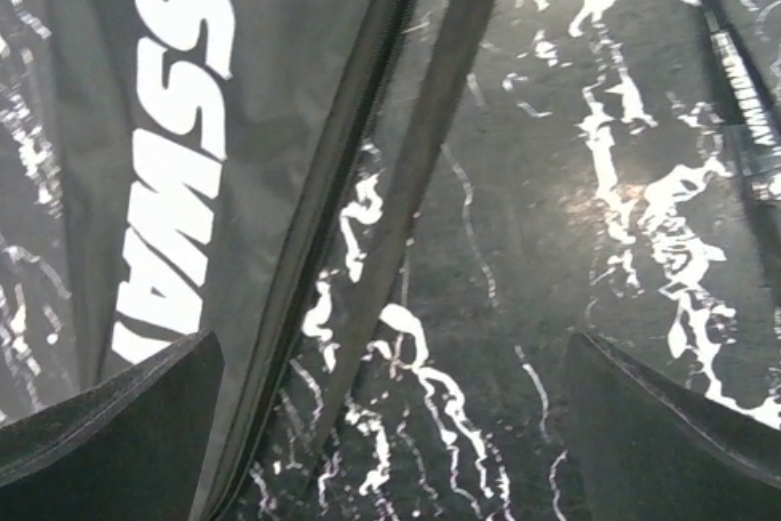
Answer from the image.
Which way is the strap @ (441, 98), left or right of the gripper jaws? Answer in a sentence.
The side of the gripper that the strap @ (441, 98) is on is the right.
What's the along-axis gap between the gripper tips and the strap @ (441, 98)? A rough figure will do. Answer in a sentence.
To be level with the strap @ (441, 98), the gripper must still advance 0.16 metres.
